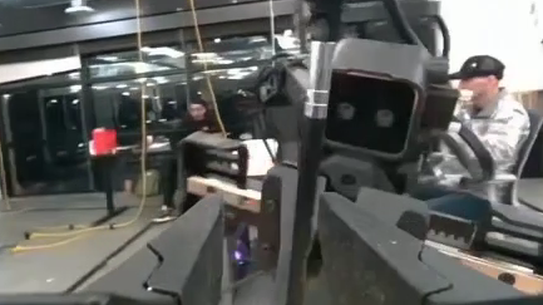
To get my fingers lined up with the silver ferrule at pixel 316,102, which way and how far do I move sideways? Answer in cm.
right by 2.1

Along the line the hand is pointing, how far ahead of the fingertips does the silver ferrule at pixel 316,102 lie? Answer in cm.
6.6

